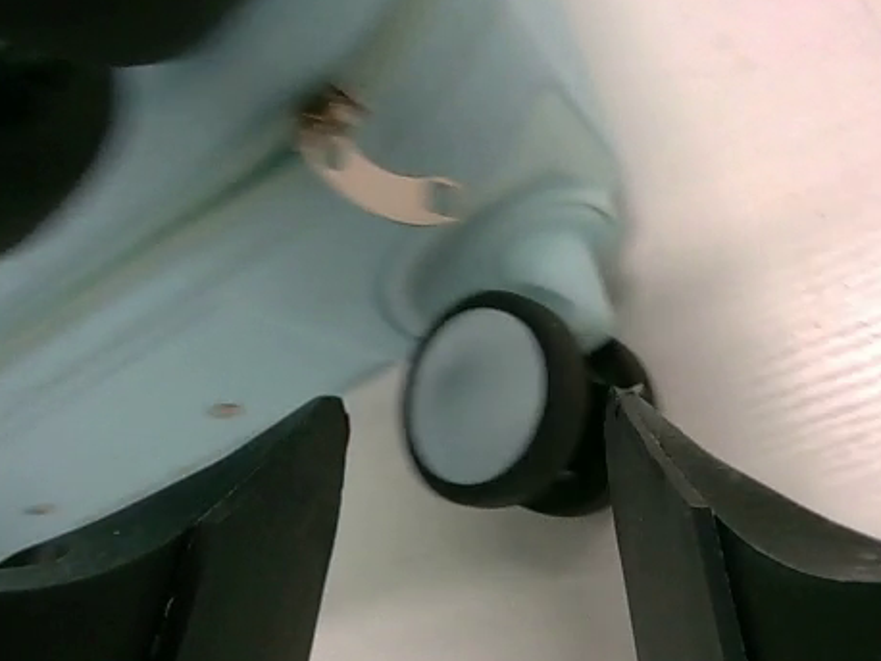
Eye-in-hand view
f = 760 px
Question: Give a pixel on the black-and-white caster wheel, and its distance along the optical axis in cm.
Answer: [483, 402], 18.5 cm

